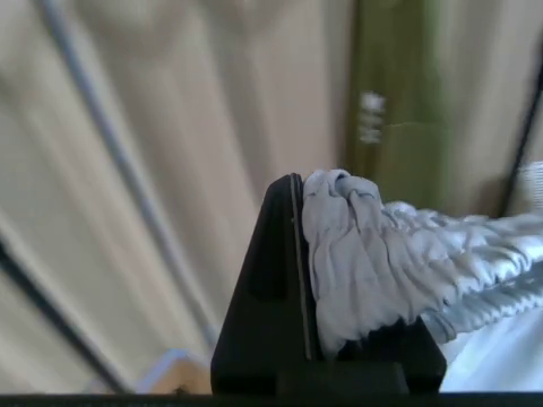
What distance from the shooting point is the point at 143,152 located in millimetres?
595

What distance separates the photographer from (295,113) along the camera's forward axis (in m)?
0.644

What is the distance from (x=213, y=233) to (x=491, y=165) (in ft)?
2.107

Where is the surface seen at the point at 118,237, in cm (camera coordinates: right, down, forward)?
(-28.1, 6.3, 67.7)

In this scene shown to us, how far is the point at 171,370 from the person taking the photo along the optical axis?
1001 millimetres

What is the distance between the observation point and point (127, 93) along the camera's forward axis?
1.781 feet

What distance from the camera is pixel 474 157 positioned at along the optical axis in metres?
0.811

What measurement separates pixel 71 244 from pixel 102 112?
0.295 metres

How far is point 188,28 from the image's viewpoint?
51.0 cm

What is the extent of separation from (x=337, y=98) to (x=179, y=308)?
0.543m

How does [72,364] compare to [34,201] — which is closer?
[34,201]

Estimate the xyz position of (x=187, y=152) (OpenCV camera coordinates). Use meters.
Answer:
(-0.144, -0.088, 0.631)

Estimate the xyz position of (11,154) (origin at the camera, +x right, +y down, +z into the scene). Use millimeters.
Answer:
(-401, -76, 569)

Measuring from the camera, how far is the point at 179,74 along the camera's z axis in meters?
0.546

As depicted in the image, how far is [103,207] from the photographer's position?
0.632m

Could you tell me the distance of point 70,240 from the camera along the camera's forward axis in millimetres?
687

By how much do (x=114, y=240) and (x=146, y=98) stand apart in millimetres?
276

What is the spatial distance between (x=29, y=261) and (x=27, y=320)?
17.6 cm

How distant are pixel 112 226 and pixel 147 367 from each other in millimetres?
506

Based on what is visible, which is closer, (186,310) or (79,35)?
(79,35)

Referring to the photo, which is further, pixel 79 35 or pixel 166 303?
pixel 166 303
